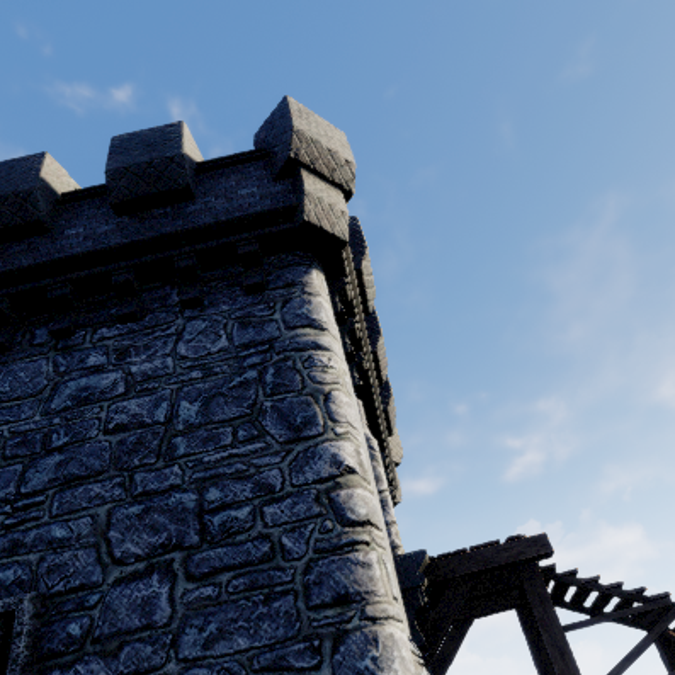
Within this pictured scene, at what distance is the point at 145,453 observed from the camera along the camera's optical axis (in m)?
7.02

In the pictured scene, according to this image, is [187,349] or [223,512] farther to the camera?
[187,349]

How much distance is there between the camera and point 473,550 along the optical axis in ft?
27.4

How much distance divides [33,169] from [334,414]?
735cm

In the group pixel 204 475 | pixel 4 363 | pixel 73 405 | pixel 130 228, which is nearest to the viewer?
pixel 204 475

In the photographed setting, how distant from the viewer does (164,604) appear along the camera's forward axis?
18.4 ft

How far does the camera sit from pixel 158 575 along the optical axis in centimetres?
583

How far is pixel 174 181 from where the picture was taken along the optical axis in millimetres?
9782

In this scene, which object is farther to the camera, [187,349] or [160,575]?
[187,349]

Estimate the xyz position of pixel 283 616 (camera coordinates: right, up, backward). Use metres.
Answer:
(-0.55, -2.84, -5.27)

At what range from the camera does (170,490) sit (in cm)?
656

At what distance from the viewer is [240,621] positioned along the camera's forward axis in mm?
5315

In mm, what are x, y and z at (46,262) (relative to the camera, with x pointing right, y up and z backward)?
(-4571, 1108, -9316)

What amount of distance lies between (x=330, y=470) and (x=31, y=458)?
4.00m

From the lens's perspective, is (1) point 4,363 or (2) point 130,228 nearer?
(1) point 4,363

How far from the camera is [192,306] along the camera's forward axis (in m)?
8.73

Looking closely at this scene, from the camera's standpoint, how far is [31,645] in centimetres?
552

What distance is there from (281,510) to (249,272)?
164 inches

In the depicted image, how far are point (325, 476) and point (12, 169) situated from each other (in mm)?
8314

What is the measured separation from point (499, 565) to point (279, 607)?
169 inches

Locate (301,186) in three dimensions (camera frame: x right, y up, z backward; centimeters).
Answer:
(-54, 240, -936)

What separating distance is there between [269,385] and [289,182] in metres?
4.00

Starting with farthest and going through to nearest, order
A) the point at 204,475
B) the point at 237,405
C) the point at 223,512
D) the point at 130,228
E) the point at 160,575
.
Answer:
1. the point at 130,228
2. the point at 237,405
3. the point at 204,475
4. the point at 223,512
5. the point at 160,575
